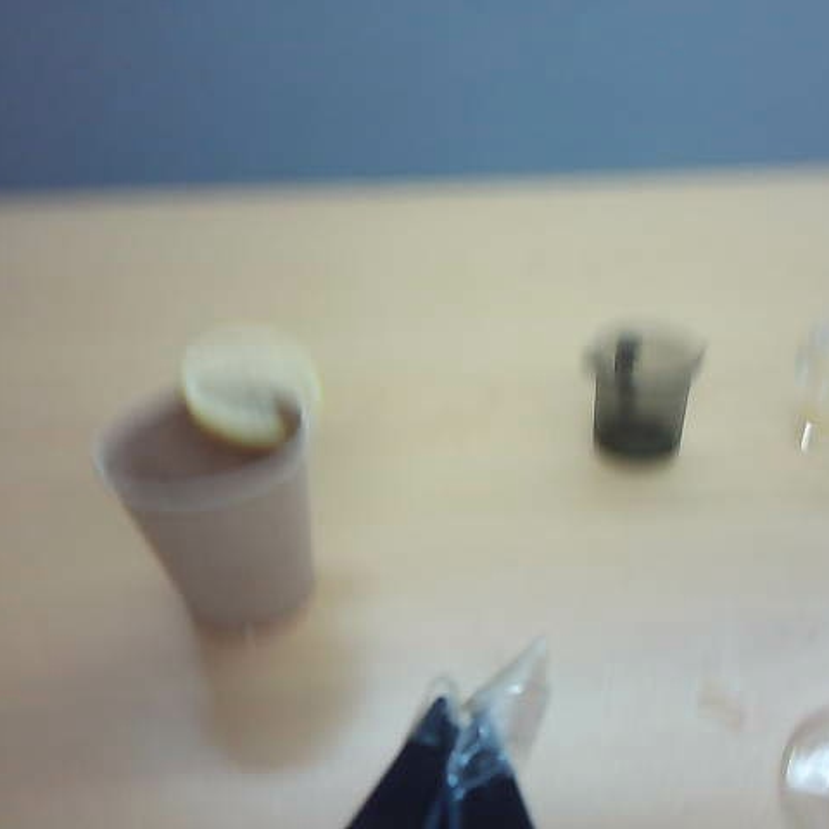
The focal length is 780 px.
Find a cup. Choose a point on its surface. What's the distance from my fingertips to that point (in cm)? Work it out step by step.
Where the fingertips would meet: at (456, 730), depth ≈ 9.5 cm
Cup: at (220, 513), depth ≈ 28.0 cm
Ahead = object depth - fingertip depth = 28.0 - 9.5 = 18.5 cm
Right of the fingertips ≈ -10.2 cm
Down from the fingertips ≈ -0.3 cm
Total distance = sqrt(ahead^2 + right^2 + down^2) = sqrt(18.5^2 + (-10.2)^2 + (-0.3)^2) = 21.1 cm
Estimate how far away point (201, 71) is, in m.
0.687
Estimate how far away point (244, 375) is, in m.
0.327
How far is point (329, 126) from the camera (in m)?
0.727
